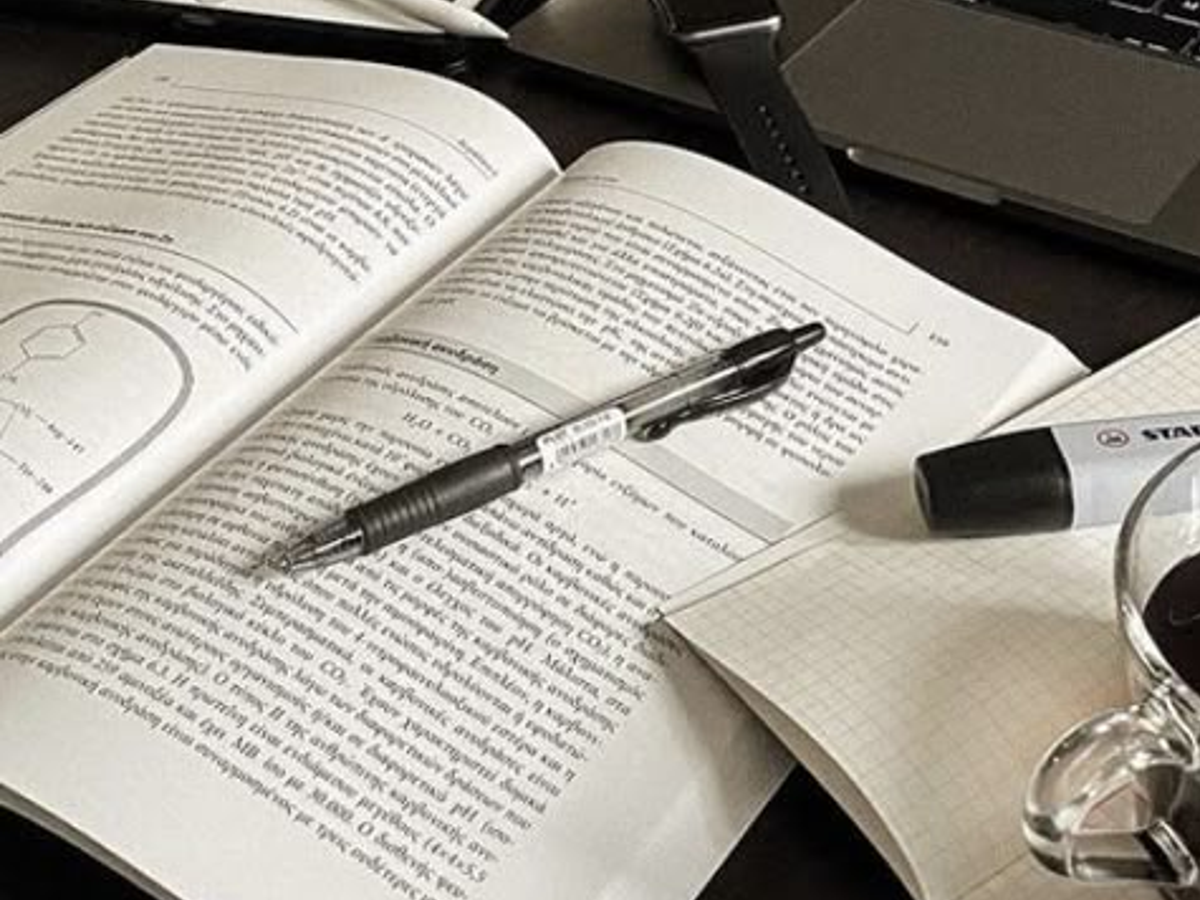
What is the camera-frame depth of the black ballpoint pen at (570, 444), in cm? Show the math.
Edge pixels: (262, 565), (821, 341)
True span across the view ≈ 15.5 cm
Span in pixels = √((821 − 262)² + (565 − 341)²) = 602 px
Focal length ≈ 2250 px
Depth = focal length × true span ÷ span in pixels = 2250 × 15.5 ÷ 602 = 57.9 cm
